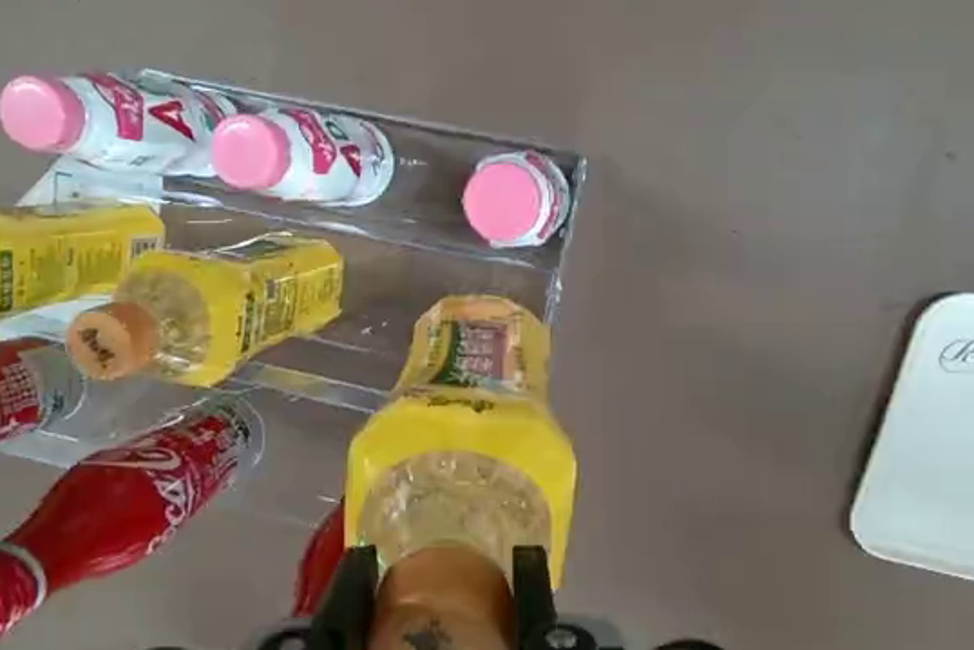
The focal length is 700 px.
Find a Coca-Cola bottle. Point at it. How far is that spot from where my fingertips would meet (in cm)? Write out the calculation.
Where the fingertips would meet: at (449, 576), depth ≈ 15.6 cm
Coca-Cola bottle: at (129, 495), depth ≈ 29.9 cm
Ahead = object depth − fingertip depth = 29.9 − 15.6 = 14.3 cm
Right of the fingertips ≈ -14.5 cm
Down from the fingertips ≈ 1.6 cm
Distance = √(ahead² + right² + down²) = √(14.3² + (-14.5)² + 1.6²) = 20.4 cm
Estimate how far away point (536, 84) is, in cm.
53.4
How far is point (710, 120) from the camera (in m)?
0.523
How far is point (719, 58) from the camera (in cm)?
51.4
